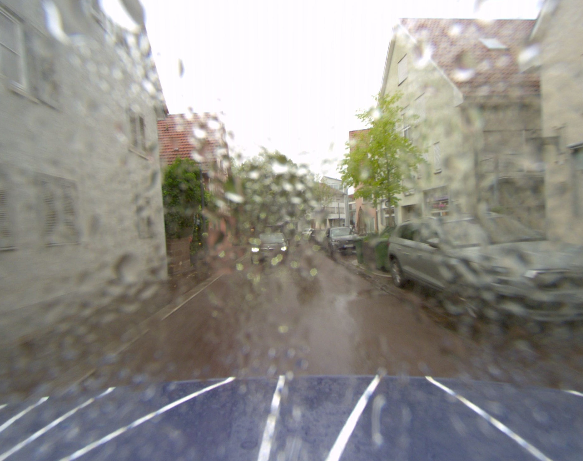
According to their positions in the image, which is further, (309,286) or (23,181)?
(309,286)

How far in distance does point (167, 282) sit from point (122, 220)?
120 inches

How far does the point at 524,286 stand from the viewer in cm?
361

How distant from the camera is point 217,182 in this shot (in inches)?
791

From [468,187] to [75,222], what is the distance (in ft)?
44.7

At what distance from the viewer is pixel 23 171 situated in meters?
4.48

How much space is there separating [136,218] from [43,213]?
3.16 m

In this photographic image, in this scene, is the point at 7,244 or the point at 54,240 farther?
the point at 54,240

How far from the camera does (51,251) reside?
4890 millimetres

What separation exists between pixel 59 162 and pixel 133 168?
2.81m

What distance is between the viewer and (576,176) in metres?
7.30

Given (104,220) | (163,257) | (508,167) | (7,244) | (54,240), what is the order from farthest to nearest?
(508,167) → (163,257) → (104,220) → (54,240) → (7,244)

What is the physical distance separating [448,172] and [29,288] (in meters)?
14.7

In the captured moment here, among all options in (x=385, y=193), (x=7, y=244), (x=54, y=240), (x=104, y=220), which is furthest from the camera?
(x=385, y=193)

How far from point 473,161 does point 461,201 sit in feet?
5.56

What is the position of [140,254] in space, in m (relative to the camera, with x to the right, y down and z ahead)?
(-4.37, 0.69, 8.06)

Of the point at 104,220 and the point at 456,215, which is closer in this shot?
the point at 104,220

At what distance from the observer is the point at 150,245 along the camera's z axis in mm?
8811

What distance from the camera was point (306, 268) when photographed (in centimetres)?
1204

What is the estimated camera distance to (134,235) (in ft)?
25.7

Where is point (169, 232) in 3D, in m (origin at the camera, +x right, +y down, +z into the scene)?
(-4.56, 0.07, 10.42)

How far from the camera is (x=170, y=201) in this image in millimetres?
10480

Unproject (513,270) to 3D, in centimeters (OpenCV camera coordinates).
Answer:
(287, 52, 378)
